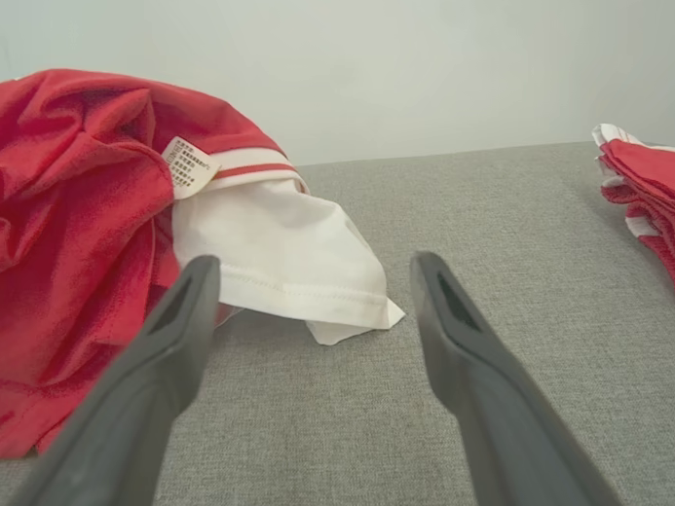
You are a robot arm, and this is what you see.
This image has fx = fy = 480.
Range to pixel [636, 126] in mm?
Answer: 615
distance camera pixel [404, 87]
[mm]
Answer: 599
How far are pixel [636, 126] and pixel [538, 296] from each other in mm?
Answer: 485
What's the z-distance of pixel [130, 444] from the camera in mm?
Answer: 67
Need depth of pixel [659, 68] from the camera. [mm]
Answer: 582
